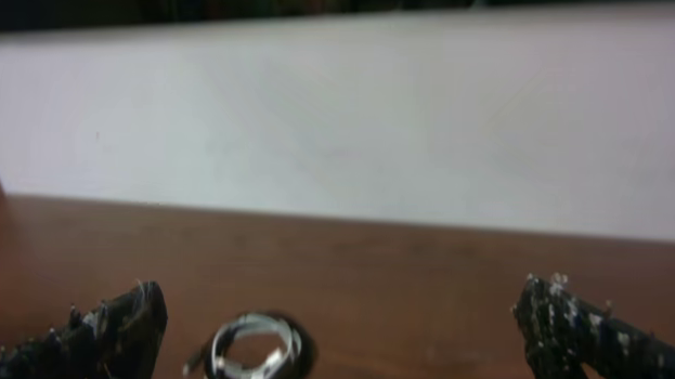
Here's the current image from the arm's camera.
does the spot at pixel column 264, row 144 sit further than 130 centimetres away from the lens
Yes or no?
no
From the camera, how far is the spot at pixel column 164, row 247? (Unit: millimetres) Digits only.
654
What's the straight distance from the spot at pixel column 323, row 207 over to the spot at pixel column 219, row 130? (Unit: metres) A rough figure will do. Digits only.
0.26
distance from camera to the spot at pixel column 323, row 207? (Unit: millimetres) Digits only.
731
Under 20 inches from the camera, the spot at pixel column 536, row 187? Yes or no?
no
